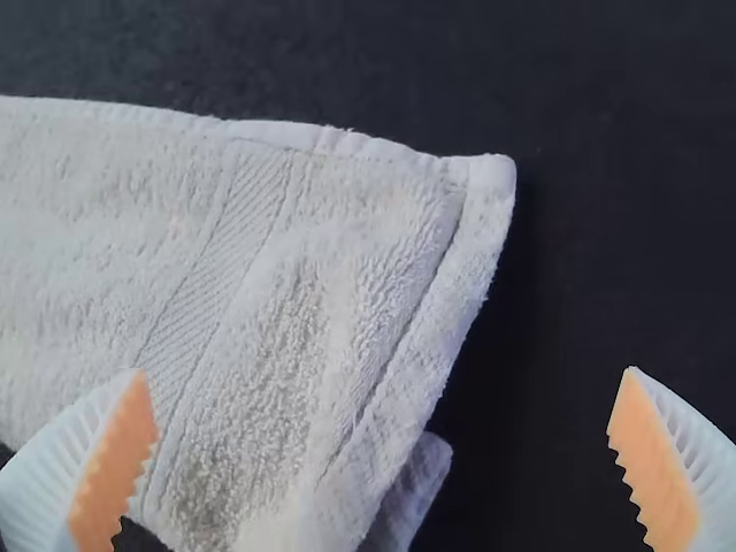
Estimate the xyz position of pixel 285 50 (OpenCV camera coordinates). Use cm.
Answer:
(-3.1, -8.2, 20.2)

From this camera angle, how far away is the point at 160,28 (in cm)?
21.9

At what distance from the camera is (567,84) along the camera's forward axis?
0.18 m

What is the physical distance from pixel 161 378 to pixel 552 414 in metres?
0.11

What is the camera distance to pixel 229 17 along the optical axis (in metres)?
0.21

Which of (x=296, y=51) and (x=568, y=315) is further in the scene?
(x=296, y=51)

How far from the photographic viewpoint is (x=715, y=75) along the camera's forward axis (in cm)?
17.1

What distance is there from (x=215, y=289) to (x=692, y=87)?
0.16m

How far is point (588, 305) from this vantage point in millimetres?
164

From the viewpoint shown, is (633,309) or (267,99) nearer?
(633,309)

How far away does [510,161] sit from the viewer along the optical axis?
17.0cm

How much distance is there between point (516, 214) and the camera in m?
0.17

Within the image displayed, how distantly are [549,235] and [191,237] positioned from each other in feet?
0.34

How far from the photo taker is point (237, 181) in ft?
0.60

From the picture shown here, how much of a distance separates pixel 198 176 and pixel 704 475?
0.16 m

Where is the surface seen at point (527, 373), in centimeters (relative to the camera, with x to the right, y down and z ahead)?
(4.0, 2.2, 16.3)

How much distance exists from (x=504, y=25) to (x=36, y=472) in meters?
0.18

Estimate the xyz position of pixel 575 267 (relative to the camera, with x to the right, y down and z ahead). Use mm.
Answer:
(54, -6, 167)

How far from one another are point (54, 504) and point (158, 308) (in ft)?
0.32

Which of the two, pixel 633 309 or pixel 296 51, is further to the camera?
pixel 296 51

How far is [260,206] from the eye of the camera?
0.18 meters
